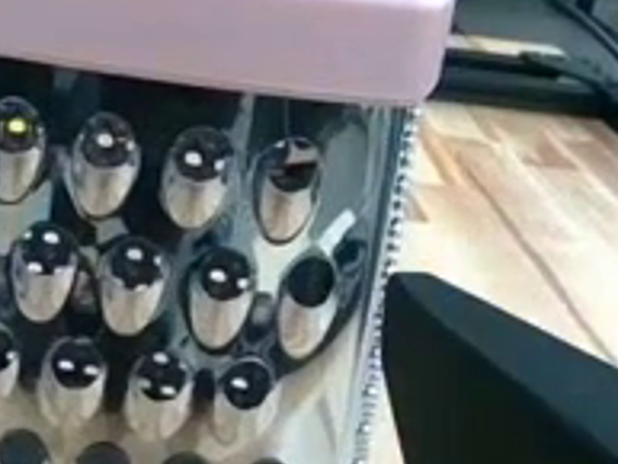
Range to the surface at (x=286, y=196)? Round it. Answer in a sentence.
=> The surface at (x=286, y=196) sits about 14 centimeters away.
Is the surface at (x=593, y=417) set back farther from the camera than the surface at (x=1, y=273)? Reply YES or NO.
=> NO.
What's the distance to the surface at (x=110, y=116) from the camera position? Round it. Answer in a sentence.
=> It's about 14 centimeters away.
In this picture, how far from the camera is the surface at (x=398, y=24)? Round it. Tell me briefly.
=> Depth: 14 centimeters.
